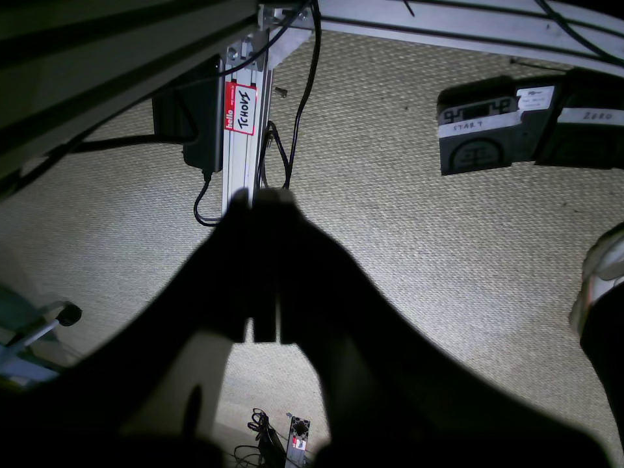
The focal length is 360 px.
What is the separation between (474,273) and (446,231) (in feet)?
0.383

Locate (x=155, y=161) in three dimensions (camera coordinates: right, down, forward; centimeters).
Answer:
(-33.1, -15.3, 71.9)

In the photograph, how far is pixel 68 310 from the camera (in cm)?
110.9

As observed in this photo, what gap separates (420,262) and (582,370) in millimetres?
450

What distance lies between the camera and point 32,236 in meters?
0.934

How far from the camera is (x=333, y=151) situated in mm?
635

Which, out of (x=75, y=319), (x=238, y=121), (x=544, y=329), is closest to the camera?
(x=238, y=121)

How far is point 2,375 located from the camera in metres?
1.164

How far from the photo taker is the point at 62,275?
39.99 inches

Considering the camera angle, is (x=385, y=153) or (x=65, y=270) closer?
(x=385, y=153)

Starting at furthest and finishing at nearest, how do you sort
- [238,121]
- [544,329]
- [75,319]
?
[75,319], [544,329], [238,121]

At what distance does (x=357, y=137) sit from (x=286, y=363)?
694mm

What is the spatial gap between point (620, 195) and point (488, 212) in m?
0.183

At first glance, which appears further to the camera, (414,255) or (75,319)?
(75,319)

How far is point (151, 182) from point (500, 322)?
81.0cm

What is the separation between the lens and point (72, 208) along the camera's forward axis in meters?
0.841

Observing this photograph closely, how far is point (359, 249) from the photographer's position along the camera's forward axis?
0.748m

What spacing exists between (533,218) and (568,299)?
20.7 centimetres

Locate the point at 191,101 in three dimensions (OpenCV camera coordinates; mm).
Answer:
(-184, -201, 524)

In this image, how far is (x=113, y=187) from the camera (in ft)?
2.555

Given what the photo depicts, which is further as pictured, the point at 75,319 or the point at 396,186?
the point at 75,319

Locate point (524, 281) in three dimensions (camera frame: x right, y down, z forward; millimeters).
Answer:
(401, 90, 728)

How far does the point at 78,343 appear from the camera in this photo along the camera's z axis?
1245 millimetres
